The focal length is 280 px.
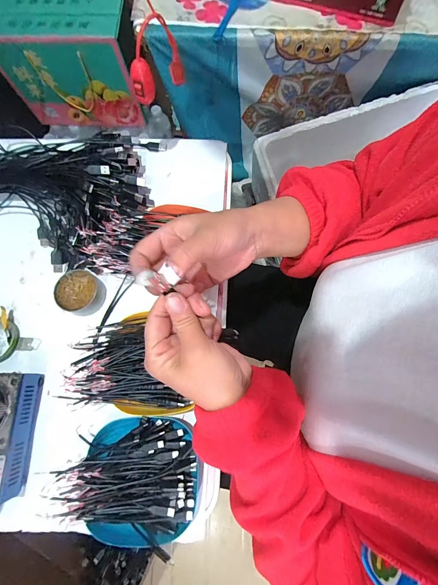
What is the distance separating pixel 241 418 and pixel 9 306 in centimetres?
41.4

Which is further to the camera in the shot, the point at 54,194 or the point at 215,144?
the point at 215,144

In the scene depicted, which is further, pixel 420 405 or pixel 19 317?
pixel 19 317

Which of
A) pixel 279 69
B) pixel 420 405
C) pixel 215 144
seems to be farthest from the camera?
pixel 279 69

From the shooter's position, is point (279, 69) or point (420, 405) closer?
point (420, 405)

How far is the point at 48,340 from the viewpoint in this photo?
0.432 metres

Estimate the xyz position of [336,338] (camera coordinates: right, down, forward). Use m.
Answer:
(0.116, 0.045, 0.265)

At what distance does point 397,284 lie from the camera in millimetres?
217

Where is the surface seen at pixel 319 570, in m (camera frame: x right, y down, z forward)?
(0.084, 0.231, 0.222)

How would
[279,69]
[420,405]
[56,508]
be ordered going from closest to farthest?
[420,405] < [56,508] < [279,69]

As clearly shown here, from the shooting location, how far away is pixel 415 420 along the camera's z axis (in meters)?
0.175

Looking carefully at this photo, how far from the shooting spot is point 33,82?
29.81 inches

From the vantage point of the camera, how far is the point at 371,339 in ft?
0.748

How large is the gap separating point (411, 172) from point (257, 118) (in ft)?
2.120

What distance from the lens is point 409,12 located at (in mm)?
552

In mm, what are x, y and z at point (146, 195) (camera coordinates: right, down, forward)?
(-120, -163, 487)

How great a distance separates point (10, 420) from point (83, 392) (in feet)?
0.322

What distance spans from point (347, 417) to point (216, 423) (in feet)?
0.352

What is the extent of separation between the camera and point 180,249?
23.5cm

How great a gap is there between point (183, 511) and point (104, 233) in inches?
14.72

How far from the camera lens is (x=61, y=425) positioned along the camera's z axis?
0.391 m

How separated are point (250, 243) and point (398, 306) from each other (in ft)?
0.472

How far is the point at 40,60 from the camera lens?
0.709 m
